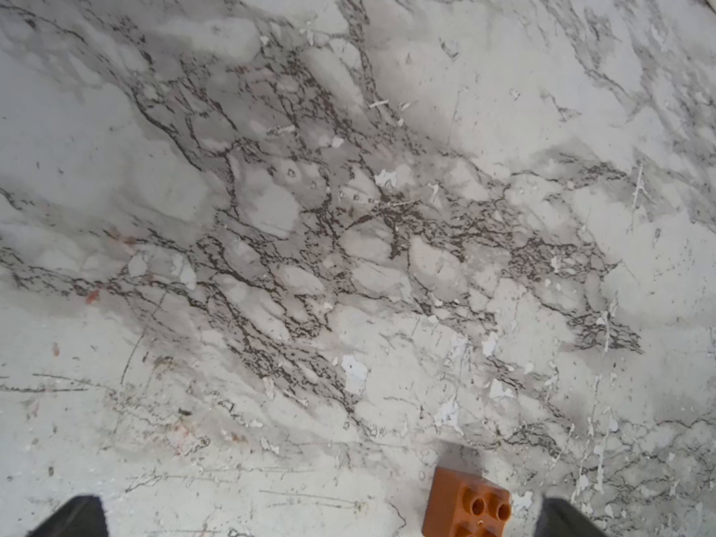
<question>side-to-side offset of the orange brick at (468,505) from fingertips
Reply in plain English.</question>
<answer>70 mm right, roughly.</answer>
<question>The orange brick at (468,505): still ahead of the fingertips after they advance 40 mm in the direction they face? True or false?</question>
<answer>True</answer>
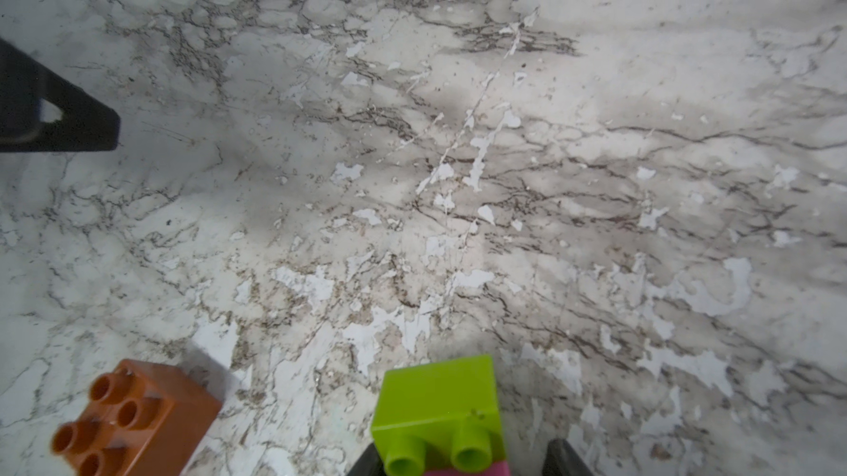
<question>side-to-side offset of the lime green brick at (435,428) from fingertips
Reply in plain English.</question>
<answer>6 mm left, roughly.</answer>
